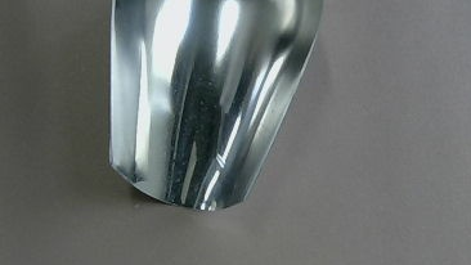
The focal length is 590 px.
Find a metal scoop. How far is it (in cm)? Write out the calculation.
Location: (212, 64)
Endpoints: (110, 23), (316, 31)
Size in the image = sqrt((316 - 110)**2 + (31 - 23)**2) = 206 px
Actual size ~ 9.5 cm
Distance from the camera = focal length * actual size / size in the image = 590 * 9.5 / 206 = 27.2 cm
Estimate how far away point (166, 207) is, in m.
0.30
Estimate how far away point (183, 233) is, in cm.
30.3
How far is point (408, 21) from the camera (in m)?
0.31
